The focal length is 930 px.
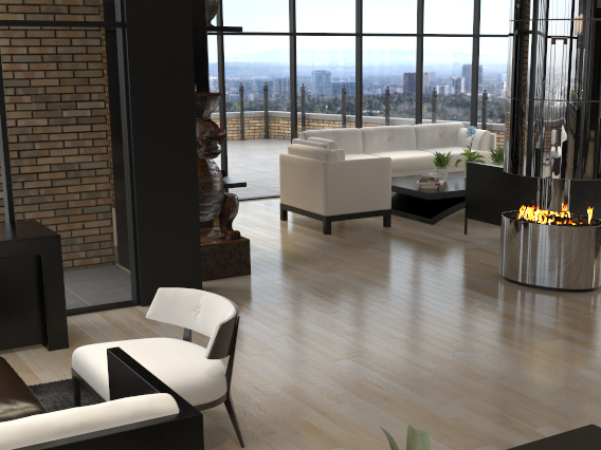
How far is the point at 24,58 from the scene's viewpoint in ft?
21.0

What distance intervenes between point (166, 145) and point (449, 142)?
6664mm

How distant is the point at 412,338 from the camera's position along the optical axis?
6117 mm

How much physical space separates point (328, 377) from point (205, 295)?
1.07 meters

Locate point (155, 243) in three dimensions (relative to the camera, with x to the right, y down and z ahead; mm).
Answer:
(-1068, 140, 6960)

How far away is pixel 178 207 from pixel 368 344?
6.24 feet

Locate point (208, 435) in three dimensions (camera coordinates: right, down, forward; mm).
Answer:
(-453, 1049, 4627)

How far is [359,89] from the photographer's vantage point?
12371mm

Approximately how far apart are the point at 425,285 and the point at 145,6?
301 cm

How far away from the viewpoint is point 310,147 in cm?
986

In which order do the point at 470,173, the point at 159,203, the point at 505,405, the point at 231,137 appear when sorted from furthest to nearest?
the point at 231,137 > the point at 470,173 > the point at 159,203 > the point at 505,405

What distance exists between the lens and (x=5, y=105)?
640 cm

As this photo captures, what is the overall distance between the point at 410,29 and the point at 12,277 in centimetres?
808

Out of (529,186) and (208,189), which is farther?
(529,186)

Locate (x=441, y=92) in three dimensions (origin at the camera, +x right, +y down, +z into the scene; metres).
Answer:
(1.98, -1.86, 13.09)

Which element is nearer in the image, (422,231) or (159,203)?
(159,203)

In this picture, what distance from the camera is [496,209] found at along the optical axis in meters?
9.05

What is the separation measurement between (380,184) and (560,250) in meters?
2.96

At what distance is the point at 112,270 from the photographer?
6939 millimetres

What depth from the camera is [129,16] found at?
661 cm

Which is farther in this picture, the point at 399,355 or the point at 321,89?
the point at 321,89

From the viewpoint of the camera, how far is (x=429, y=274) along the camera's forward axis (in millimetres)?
7863

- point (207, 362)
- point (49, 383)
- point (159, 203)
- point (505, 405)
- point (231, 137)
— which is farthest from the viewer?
point (231, 137)
